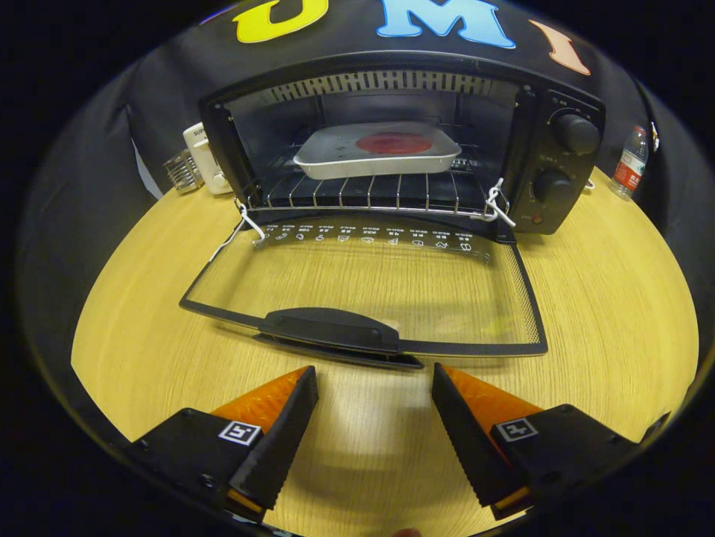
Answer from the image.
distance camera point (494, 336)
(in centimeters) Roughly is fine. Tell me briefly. About 15 centimetres.
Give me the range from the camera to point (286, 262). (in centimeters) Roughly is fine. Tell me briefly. 22 centimetres, roughly.
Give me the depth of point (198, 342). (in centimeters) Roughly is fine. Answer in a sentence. It's 18 centimetres away.
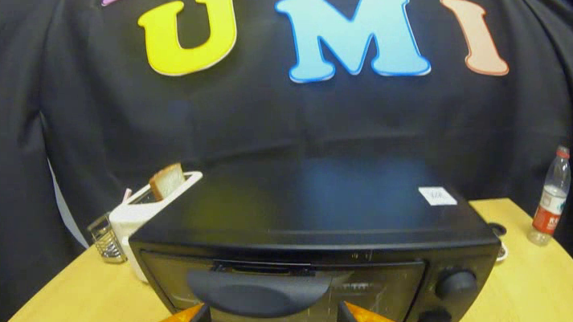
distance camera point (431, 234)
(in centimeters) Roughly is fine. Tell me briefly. About 16 centimetres.
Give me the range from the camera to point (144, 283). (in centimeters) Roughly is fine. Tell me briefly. 33 centimetres, roughly.
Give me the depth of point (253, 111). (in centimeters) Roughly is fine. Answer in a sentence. It's 65 centimetres away.
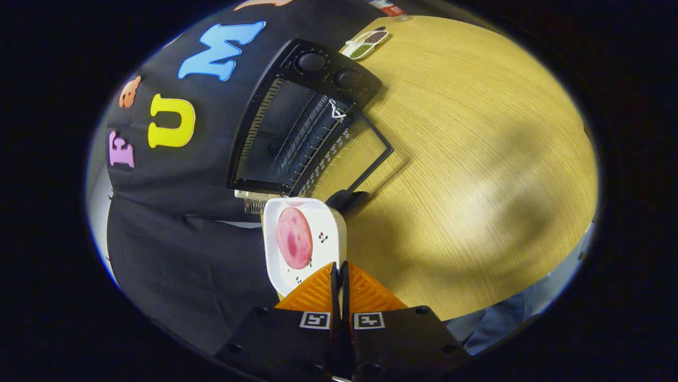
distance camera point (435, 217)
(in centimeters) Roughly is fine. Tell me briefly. About 17 centimetres.
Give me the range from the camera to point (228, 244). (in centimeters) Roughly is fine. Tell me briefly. 76 centimetres, roughly.
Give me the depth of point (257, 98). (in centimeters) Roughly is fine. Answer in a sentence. It's 19 centimetres away.
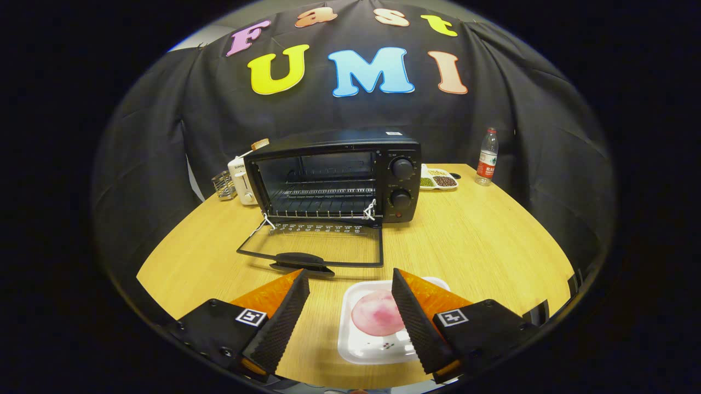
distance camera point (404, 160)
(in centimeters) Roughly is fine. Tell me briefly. About 27 centimetres.
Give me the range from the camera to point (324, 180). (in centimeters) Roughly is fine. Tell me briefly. 50 centimetres, roughly.
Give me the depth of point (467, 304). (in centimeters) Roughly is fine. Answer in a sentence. It's 7 centimetres away.
